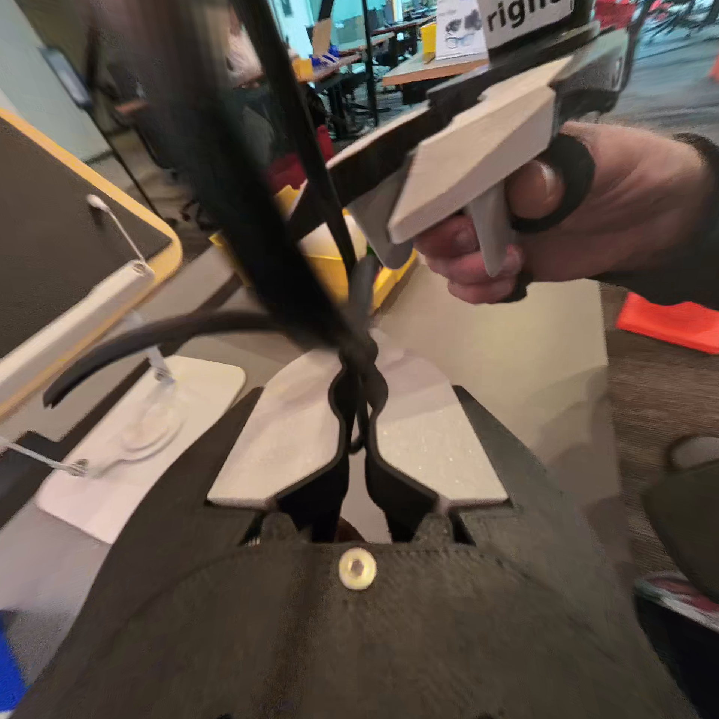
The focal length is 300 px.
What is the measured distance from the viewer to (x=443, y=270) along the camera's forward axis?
7.17 inches

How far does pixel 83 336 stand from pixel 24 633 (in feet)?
0.86

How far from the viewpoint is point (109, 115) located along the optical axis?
195.58 inches

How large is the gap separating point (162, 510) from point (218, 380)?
15.16 inches

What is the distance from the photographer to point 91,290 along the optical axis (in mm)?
270

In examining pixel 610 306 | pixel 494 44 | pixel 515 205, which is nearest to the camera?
pixel 515 205

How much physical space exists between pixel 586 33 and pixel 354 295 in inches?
5.20

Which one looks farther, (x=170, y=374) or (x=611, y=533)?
(x=170, y=374)

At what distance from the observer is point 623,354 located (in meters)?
1.12

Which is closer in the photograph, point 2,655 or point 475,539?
point 475,539

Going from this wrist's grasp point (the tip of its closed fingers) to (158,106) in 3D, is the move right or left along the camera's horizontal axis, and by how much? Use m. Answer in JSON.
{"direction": "left", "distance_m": 0.027}

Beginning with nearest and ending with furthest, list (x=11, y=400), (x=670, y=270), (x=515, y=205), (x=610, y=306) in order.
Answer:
(x=515, y=205), (x=670, y=270), (x=11, y=400), (x=610, y=306)

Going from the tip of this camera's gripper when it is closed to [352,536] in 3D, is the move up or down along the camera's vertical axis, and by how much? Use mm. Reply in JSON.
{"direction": "down", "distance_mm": 164}

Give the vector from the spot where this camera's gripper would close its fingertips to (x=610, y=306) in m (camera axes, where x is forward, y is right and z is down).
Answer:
(1.131, 1.060, -0.212)

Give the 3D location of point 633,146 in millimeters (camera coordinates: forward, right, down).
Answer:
(138, 125, -97)

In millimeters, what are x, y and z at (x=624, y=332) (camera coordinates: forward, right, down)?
(1181, 1036, -105)

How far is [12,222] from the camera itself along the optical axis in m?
0.26

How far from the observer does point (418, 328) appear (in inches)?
16.37

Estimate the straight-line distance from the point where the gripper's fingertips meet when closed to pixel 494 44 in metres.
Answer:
0.17

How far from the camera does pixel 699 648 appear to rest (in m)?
0.20

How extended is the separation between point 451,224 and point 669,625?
1.076 feet

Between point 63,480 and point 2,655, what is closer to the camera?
point 2,655

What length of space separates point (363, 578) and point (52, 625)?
0.39 meters

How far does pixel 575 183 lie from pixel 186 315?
151 millimetres

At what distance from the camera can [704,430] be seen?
90.4 centimetres

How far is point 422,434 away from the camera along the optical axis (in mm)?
78

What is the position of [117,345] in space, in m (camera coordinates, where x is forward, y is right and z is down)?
(0.098, -0.078, -0.005)
